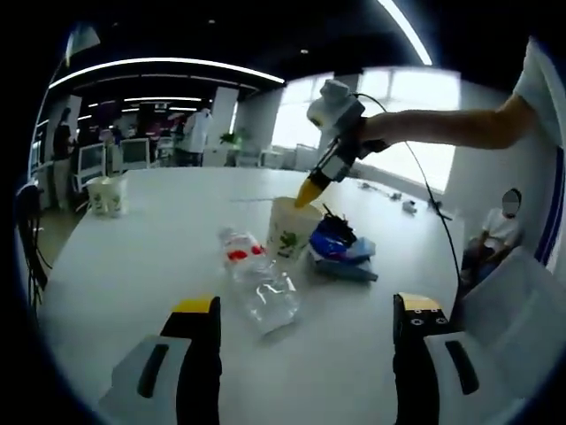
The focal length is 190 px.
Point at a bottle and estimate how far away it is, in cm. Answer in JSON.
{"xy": [266, 291], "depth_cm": 17.4}
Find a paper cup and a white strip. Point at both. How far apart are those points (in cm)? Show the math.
Paper cup: pixel (292, 225), depth ~ 24.0 cm
White strip: pixel (281, 80), depth ~ 359.7 cm
Difference across the image ~ 332.3 cm
Depth difference = 359.7 - 24.0 = 335.7 cm
Straight-line distance = sqrt(difference across the image**2 + depth difference**2) = sqrt(332.3**2 + 335.7**2) = 472.4 cm
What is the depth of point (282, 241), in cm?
25.0
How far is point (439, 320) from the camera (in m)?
0.063
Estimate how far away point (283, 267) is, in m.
0.274
